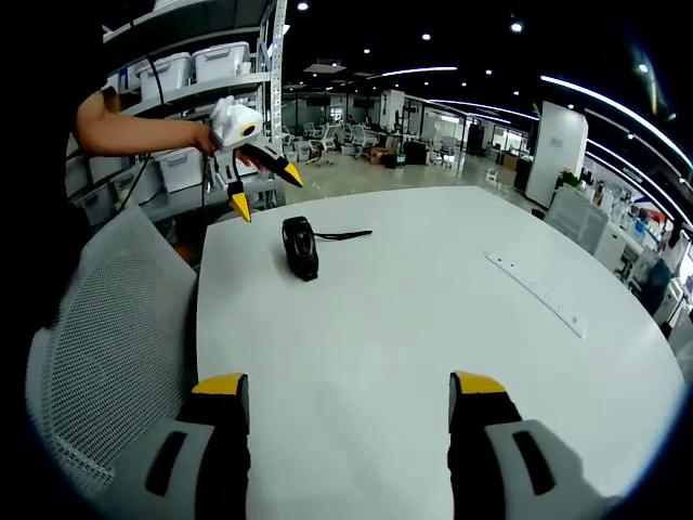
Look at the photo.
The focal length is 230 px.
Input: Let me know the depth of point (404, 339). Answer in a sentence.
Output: Seen from the camera, point (404, 339) lies at a depth of 28.8cm.
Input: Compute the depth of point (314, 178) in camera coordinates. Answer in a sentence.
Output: Point (314, 178) has a depth from the camera of 357.7cm.
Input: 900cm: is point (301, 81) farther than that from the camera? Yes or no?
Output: No.
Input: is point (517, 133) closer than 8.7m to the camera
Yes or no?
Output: Yes.
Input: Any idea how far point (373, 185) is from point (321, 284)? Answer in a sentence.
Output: Measured in 3D, the distance from point (373, 185) to point (321, 284) is 328.1cm.
